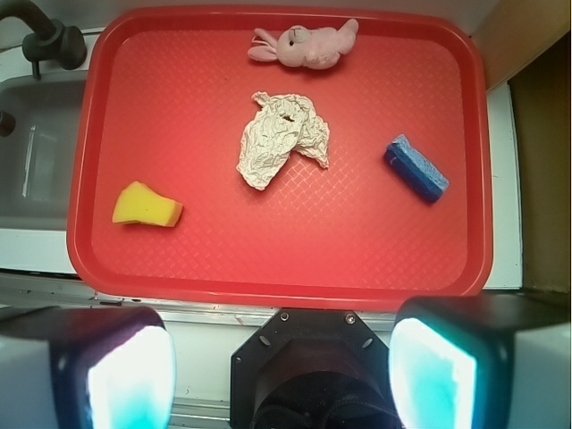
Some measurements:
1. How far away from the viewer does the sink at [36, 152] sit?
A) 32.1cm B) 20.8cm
A) 32.1cm
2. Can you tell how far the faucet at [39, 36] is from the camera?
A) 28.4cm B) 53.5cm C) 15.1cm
A) 28.4cm
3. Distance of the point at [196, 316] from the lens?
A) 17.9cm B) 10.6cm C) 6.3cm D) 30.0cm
D) 30.0cm
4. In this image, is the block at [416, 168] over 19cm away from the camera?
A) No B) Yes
B) Yes
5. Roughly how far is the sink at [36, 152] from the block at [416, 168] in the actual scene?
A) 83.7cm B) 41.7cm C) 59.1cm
B) 41.7cm
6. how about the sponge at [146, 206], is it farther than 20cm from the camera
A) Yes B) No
A) Yes
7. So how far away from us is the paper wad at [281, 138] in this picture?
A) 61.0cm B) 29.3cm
B) 29.3cm
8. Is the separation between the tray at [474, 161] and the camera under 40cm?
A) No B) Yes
B) Yes
